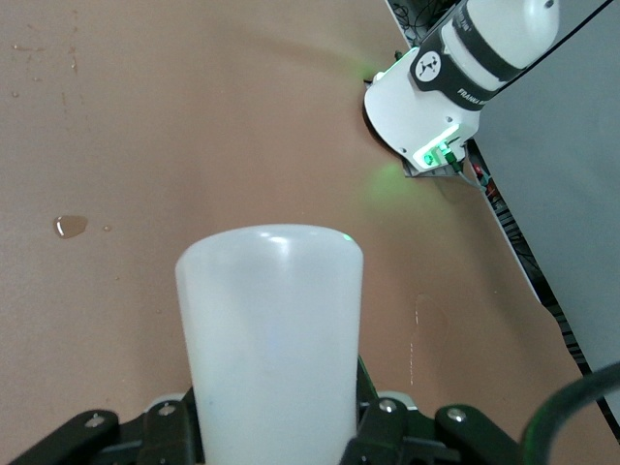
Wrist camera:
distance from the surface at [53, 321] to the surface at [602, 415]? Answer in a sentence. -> The distance of the surface at [53, 321] from the surface at [602, 415] is about 72.6 centimeters.
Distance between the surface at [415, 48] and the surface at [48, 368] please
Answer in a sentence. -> The vector from the surface at [415, 48] to the surface at [48, 368] has a length of 56.3 centimeters.
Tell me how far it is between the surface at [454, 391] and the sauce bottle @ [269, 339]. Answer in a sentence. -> The estimated distance from the sauce bottle @ [269, 339] to the surface at [454, 391] is 39.3 centimeters.
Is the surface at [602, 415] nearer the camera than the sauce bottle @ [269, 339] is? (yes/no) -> no
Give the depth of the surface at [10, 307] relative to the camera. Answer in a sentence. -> In this image, the depth of the surface at [10, 307] is roughly 24.7 centimeters.
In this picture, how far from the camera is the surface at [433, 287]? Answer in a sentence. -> In this image, the depth of the surface at [433, 287] is roughly 48.8 centimeters.
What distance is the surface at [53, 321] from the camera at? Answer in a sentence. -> In camera coordinates, the surface at [53, 321] has a depth of 25.6 centimeters.
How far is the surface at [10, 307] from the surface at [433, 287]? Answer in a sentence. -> distance from the surface at [10, 307] to the surface at [433, 287] is roughly 43.3 centimeters
